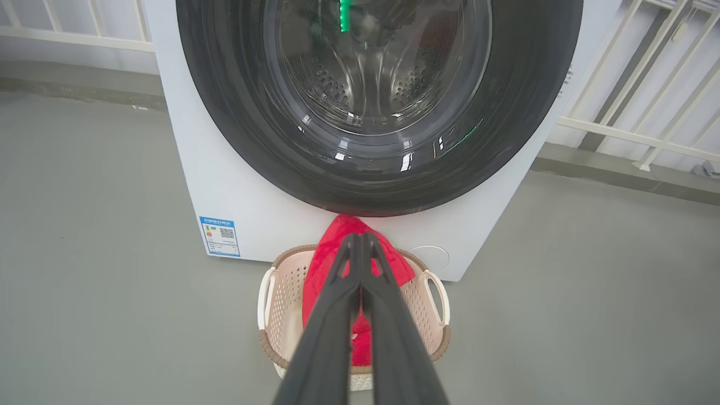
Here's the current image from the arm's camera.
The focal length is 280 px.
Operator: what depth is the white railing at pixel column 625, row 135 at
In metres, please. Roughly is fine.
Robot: 1.31
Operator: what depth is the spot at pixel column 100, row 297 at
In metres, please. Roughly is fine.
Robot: 0.50
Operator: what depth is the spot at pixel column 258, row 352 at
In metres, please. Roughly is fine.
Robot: 0.47
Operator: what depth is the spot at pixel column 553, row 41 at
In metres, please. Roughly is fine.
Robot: 0.31
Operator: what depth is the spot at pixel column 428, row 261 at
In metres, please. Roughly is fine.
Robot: 0.59
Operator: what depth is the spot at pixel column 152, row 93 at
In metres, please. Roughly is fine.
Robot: 1.02
